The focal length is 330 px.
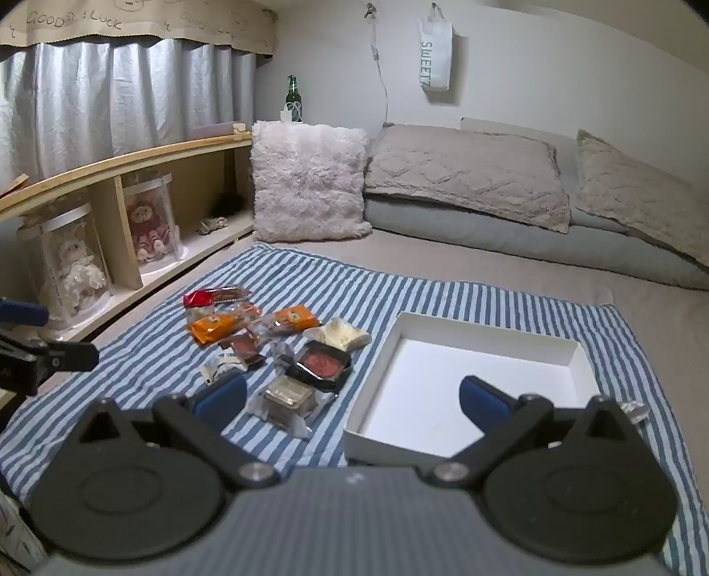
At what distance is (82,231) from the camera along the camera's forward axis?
48.4cm

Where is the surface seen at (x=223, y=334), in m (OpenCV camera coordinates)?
(-0.227, 0.056, 0.532)

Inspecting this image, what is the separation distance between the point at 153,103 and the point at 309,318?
0.923 m

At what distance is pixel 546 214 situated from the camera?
0.921 meters

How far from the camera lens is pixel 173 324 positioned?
0.534 m

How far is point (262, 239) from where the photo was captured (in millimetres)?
942

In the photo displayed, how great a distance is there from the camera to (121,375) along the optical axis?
409mm

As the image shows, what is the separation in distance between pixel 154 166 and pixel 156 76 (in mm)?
478

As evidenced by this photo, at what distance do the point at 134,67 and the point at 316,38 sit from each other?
2.827ft

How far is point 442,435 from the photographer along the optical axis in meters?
0.380

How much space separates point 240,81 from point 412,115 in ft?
2.566

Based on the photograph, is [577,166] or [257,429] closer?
[257,429]

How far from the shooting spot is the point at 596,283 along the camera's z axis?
803 millimetres

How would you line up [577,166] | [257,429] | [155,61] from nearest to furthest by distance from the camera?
[257,429] < [155,61] < [577,166]

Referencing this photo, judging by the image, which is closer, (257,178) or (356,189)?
(257,178)

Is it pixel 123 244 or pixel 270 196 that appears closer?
pixel 123 244

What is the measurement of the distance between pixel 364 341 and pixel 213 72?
121.2 cm

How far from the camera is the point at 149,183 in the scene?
606 mm

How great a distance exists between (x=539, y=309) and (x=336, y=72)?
50.96 inches

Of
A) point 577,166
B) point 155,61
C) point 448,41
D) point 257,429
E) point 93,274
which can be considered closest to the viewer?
point 257,429

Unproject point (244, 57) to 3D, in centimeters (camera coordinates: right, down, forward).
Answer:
(-49.5, -108.8, 110.4)

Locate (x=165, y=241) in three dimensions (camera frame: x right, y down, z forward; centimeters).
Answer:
(-47.3, -15.1, 71.5)

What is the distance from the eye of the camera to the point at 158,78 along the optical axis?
757 millimetres
